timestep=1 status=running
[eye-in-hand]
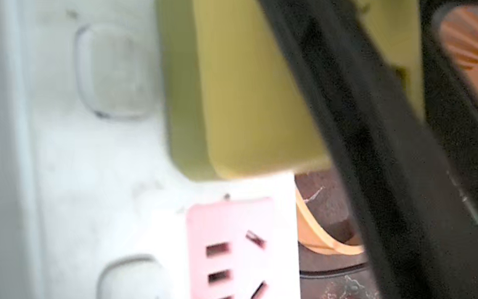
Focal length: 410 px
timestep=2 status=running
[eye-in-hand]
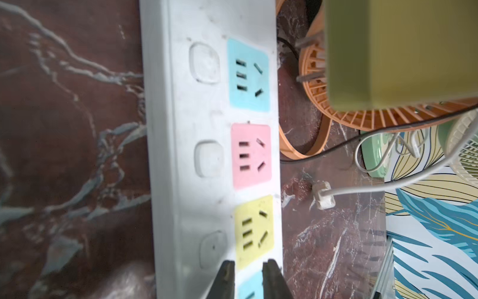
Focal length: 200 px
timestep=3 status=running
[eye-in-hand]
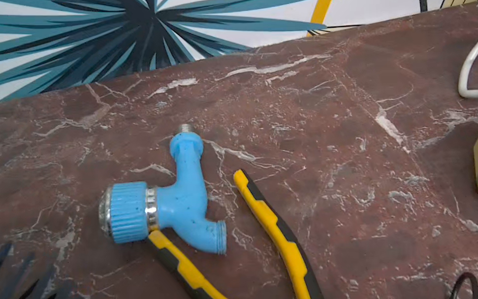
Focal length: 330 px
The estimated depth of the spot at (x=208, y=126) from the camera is 31 cm.
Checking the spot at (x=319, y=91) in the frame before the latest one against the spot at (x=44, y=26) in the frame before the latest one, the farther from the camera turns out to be the spot at (x=319, y=91) in the frame before the latest one.
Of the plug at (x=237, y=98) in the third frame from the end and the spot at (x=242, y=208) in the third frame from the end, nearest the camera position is the plug at (x=237, y=98) in the third frame from the end.
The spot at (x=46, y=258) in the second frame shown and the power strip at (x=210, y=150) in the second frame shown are 7 cm apart.
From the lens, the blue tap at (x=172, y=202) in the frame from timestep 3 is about 23 cm away.
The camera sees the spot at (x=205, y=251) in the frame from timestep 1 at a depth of 10 cm.
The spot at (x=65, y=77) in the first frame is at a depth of 8 cm.
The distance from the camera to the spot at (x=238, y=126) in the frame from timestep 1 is 8 cm.
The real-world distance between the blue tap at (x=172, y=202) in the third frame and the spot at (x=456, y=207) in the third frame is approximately 20 cm.
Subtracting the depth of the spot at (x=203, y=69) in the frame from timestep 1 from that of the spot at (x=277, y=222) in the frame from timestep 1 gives 3 cm.
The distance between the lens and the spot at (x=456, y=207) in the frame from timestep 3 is 23 cm.
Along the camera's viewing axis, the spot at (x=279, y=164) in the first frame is 8 cm out.
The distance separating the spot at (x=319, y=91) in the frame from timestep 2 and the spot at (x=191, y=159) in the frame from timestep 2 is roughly 15 cm.
